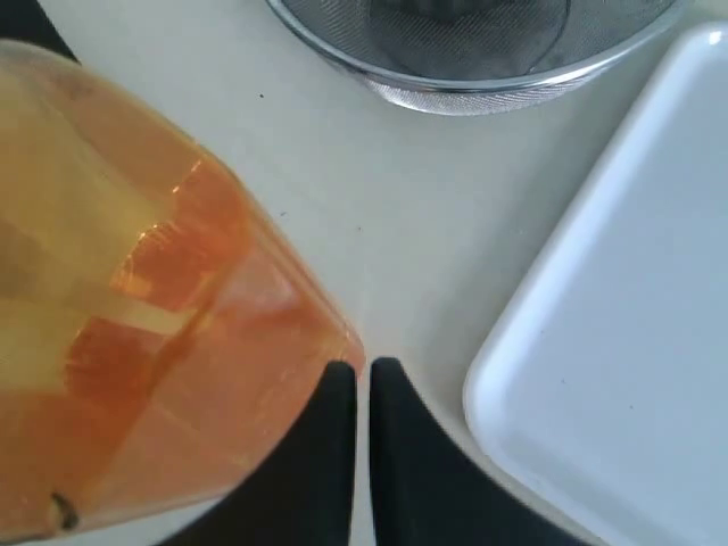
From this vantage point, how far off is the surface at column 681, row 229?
26.3 centimeters
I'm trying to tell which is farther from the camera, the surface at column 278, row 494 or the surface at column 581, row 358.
the surface at column 581, row 358
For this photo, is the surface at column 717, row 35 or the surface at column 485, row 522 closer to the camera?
the surface at column 485, row 522
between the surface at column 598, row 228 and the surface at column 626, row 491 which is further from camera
the surface at column 598, row 228
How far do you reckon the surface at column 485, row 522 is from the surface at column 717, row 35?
31.9 centimeters
